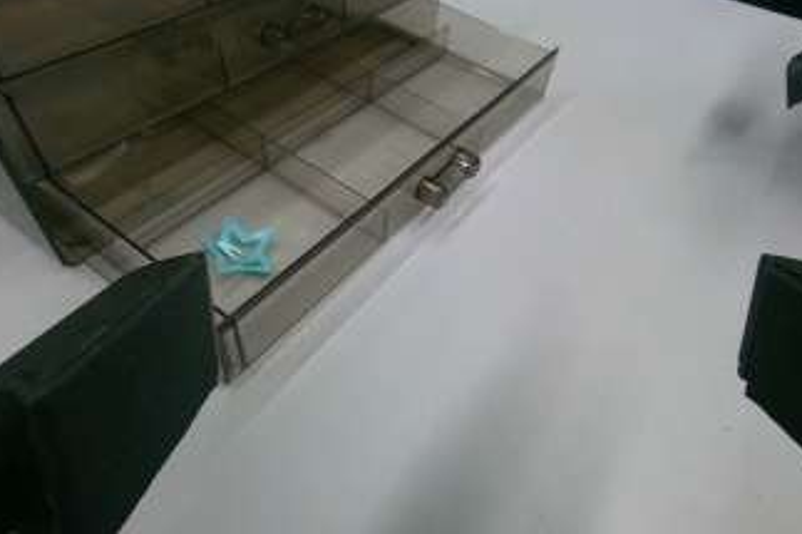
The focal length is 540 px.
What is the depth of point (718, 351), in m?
0.20
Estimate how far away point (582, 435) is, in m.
0.17
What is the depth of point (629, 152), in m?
0.28
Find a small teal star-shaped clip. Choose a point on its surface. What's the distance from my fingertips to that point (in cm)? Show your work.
Where the fingertips would meet: pixel (475, 271), depth ~ 11.4 cm
Small teal star-shaped clip: pixel (237, 259), depth ~ 19.9 cm
Ahead = object depth - fingertip depth = 19.9 - 11.4 = 8.5 cm
Right of the fingertips ~ -8.1 cm
Down from the fingertips ~ 0.1 cm
Total distance = sqrt(ahead**2 + right**2 + down**2) = sqrt(8.5**2 + (-8.1)**2 + 0.1**2) = 11.7 cm
